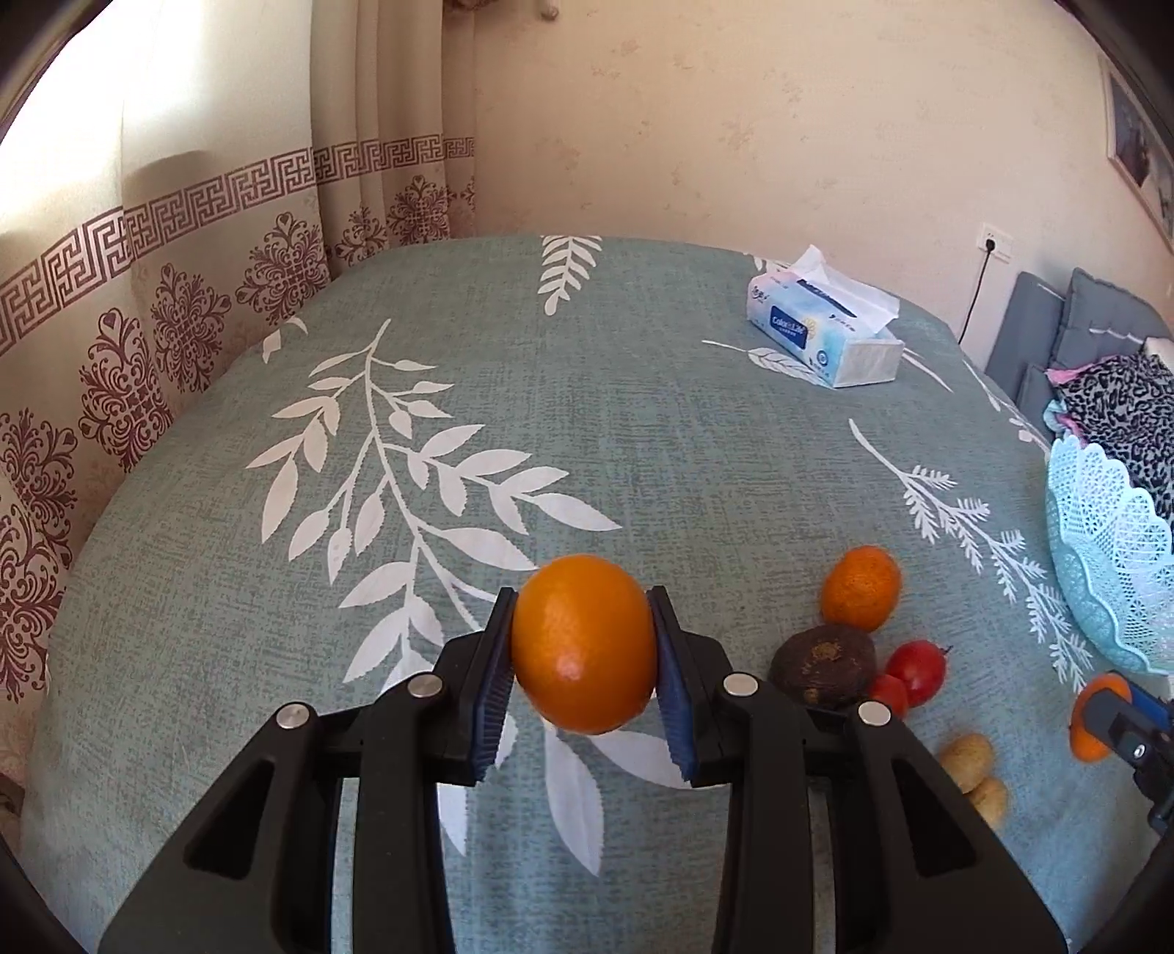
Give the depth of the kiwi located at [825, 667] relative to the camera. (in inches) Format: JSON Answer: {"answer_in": 5.2}
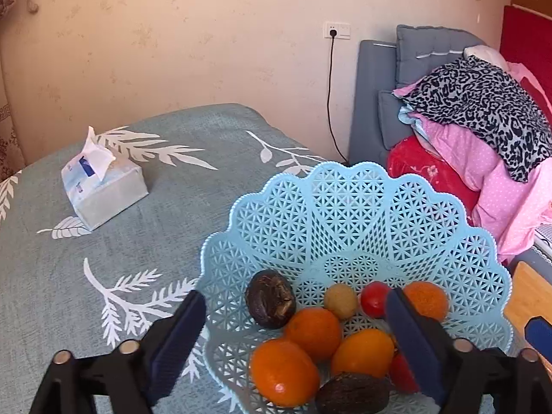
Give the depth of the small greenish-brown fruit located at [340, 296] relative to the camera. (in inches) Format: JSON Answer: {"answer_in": 6.9}
